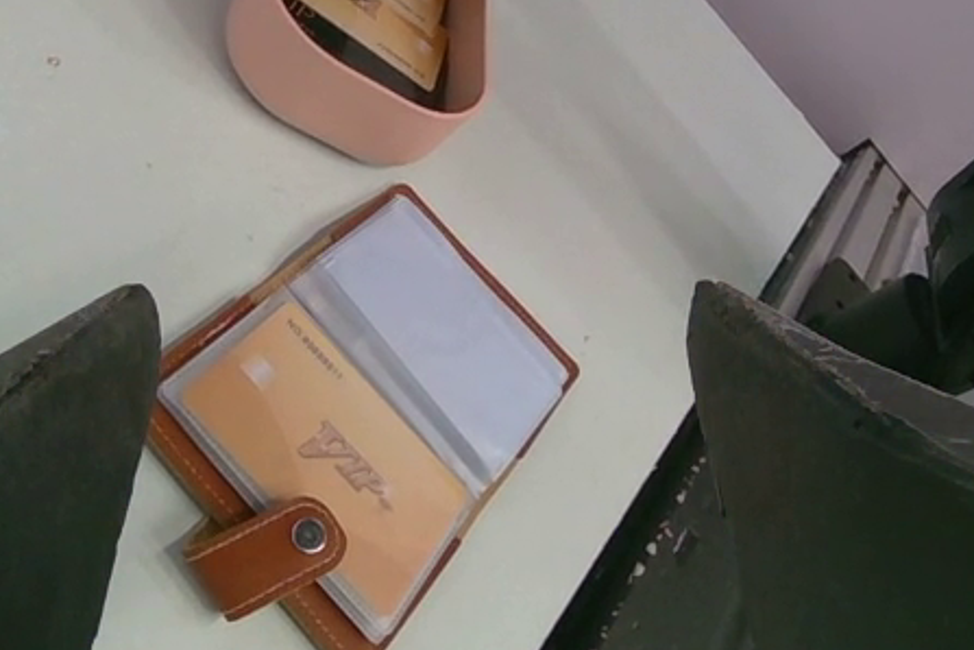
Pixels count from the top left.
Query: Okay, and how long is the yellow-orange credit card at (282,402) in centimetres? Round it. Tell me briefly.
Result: Roughly 9 centimeters.
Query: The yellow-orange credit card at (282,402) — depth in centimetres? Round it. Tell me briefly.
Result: 28 centimeters or so.
